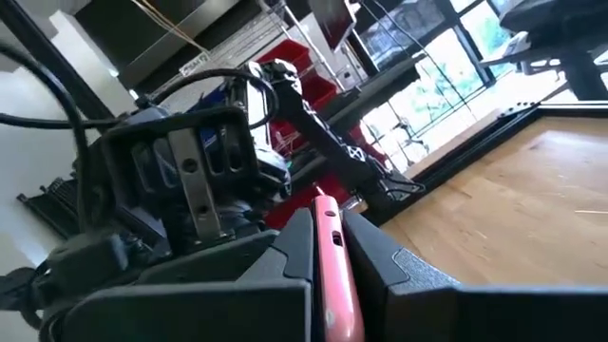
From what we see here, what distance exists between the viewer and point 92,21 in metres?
3.06

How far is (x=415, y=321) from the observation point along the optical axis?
5.1 cm

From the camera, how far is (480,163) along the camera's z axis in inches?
25.06

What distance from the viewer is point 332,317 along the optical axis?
2.54 inches

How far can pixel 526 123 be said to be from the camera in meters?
0.64

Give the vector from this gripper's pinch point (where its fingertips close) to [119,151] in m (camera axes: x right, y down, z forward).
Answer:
(-0.106, -0.029, 0.049)

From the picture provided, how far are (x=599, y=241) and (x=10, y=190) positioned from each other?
3408mm

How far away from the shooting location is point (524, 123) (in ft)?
2.11

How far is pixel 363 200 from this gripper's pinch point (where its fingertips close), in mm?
622

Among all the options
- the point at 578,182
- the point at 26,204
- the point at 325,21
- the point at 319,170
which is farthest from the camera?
the point at 26,204

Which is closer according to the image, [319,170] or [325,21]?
[319,170]

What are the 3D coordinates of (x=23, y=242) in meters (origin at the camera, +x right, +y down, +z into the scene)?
(-2.197, 0.550, 2.383)

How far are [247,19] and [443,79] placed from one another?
2.26 m

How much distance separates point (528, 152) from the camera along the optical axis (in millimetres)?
562

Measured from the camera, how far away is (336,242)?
3.37 inches

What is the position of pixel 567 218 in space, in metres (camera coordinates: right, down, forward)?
(0.337, 0.059, 0.388)

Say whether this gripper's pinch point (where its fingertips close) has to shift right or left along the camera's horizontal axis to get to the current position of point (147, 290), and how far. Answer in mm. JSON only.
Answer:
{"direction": "left", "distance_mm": 29}

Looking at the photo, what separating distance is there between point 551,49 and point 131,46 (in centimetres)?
344.1

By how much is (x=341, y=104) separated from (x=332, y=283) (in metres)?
1.02

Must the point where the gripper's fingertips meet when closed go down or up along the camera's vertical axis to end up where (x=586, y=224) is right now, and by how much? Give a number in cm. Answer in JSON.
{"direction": "down", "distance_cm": 4.4}

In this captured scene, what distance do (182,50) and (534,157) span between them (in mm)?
3287

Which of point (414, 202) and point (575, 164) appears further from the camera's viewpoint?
point (414, 202)

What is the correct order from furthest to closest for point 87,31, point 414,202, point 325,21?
1. point 87,31
2. point 325,21
3. point 414,202

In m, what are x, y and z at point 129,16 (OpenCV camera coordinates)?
(-1.753, -1.567, 3.063)

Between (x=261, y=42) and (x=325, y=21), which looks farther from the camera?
(x=261, y=42)

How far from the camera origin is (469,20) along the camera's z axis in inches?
132.75

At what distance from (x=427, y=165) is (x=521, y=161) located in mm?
229
